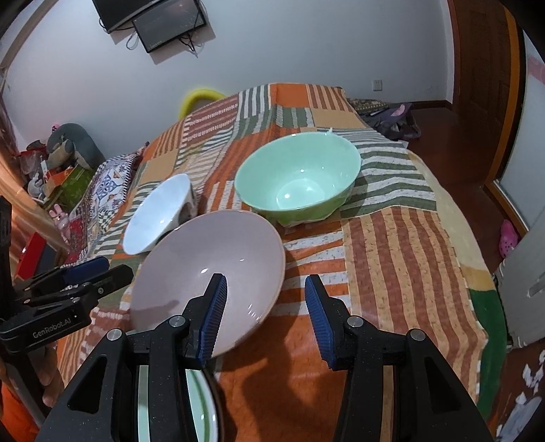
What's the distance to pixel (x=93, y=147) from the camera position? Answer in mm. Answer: 1123mm
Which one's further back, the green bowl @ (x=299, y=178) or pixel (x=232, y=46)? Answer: pixel (x=232, y=46)
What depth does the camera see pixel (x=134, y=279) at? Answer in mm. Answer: 267mm
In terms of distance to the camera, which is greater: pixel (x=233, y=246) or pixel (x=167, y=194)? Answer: pixel (x=167, y=194)
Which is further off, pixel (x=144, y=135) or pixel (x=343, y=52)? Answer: pixel (x=144, y=135)
